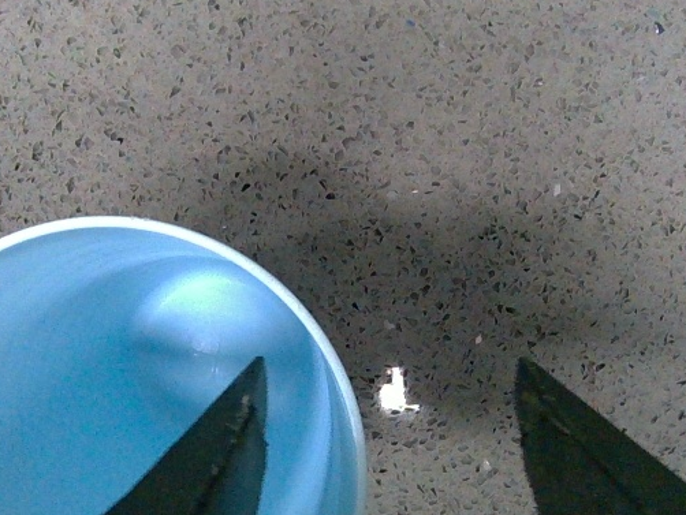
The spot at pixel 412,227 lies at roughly 160 mm from the camera.
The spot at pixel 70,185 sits 156 mm from the camera.
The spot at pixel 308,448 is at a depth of 132 mm.
